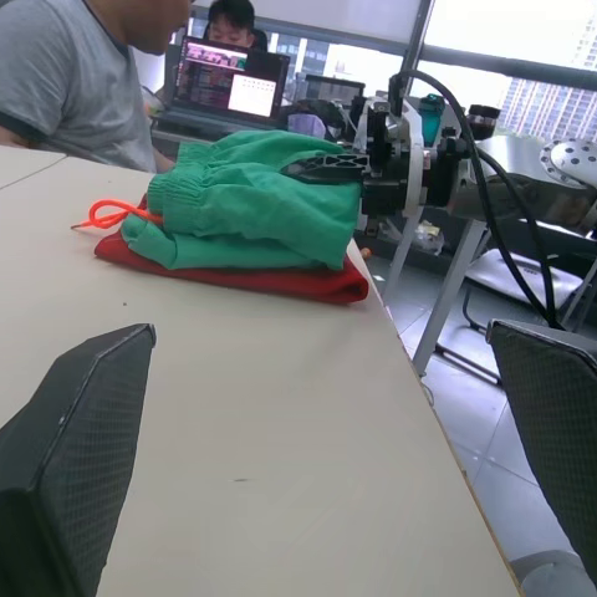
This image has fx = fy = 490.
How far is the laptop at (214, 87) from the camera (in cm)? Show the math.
Actual size ≈ 30.0 cm
Edges: (175, 80), (280, 100)
Apparent size = √((280 − 175)² + (100 − 80)²) = 107 px
Distance = focal length × actual size / apparent size = 490 × 30.0 / 107 = 137.4 cm
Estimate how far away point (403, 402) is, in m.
0.305
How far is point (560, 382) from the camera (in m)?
0.077
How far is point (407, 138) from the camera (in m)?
0.378
